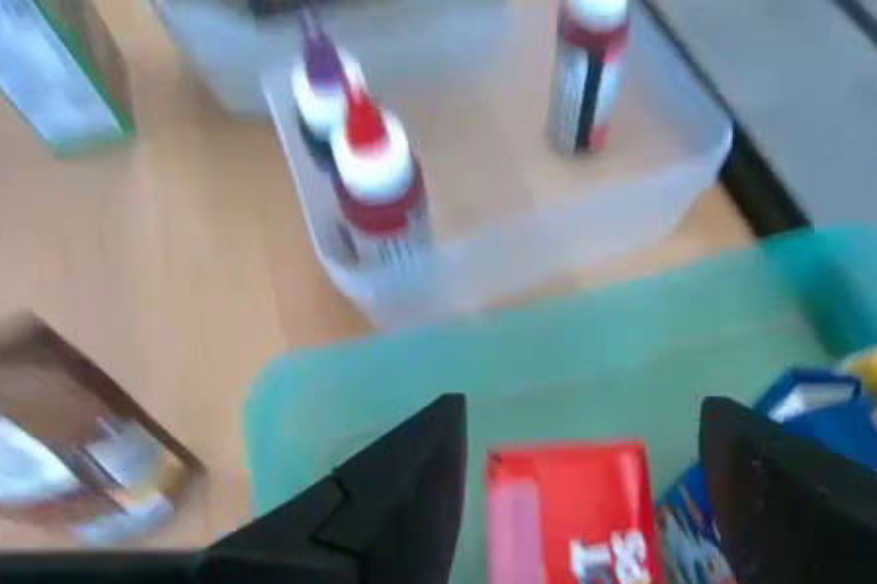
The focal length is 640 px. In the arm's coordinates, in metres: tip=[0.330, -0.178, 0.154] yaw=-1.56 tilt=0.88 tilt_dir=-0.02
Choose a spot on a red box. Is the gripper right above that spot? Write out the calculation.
Red box: at (583, 557)
Spot straight below the gripper: (572, 485)
Gap right in the image ≈ 0.002 m
Gap up in the image ≈ -0.016 m
Image right, in the arm's axes = (cos(yaw), sin(yaw)) = (cos(-1.56), sin(-1.56)) = (0.011, -1.000)
Image up, in the arm's axes = (-sin(yaw), cos(yaw)) = (1.000, 0.011)
Move = gap right · image right + gap up · image up = 0.002 · (0.011, -1.000) + (-0.016) · (1.000, 0.011) = (-0.016, -0.002) m
New position = tip + move = (0.330, -0.178) + (-0.016, -0.002) = (0.314, -0.180) m
Length of the move = √((-0.016)² + (-0.002)²) = 0.016 m
Lined up (within 0.02 m)? 0.016 < 0.02, so yes
